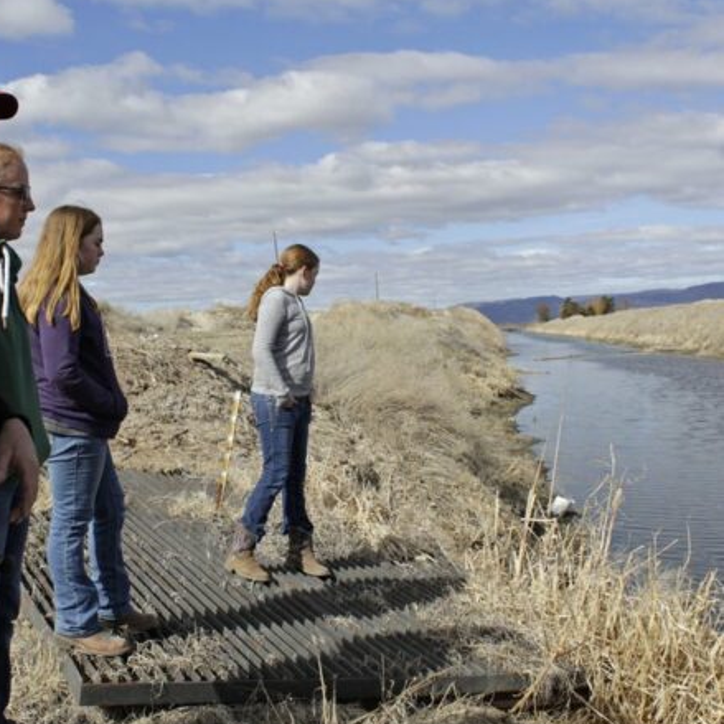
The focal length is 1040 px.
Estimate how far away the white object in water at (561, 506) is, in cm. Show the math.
Edges: (548, 509), (574, 509)
True size ≈ 28.7 cm
Size in the image = 574 - 548 = 26 px
Depth = focal length × true size / size in the image = 1040 × 28.7 / 26 = 1148.0 cm
